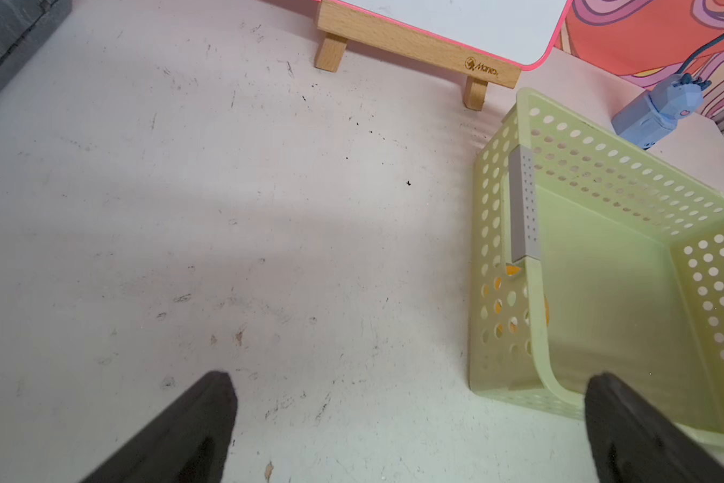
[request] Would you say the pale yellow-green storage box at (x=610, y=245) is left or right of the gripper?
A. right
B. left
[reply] A
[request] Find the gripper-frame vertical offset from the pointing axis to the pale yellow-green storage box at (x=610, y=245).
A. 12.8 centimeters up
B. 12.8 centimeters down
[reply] B
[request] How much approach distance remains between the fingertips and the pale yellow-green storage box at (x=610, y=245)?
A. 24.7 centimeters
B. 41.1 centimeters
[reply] A
